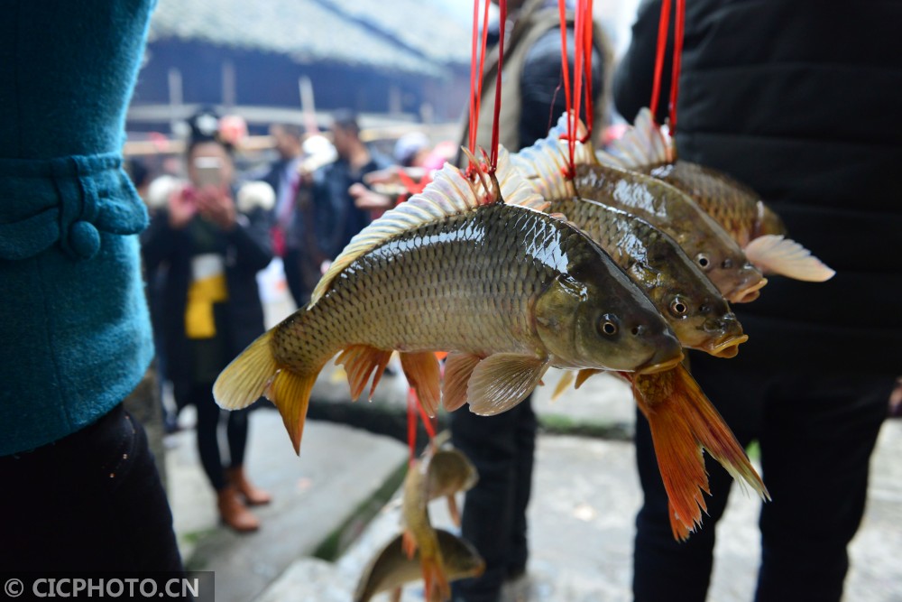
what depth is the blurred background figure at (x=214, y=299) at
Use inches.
I'd say 128.5 in.

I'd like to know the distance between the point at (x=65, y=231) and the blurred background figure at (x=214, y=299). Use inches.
Around 74.8 in.

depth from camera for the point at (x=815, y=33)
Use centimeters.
It's about 168.0 cm away.

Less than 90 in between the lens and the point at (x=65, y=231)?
yes

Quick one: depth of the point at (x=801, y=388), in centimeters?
It's 185.9 cm away.

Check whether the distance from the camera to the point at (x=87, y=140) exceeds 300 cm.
no

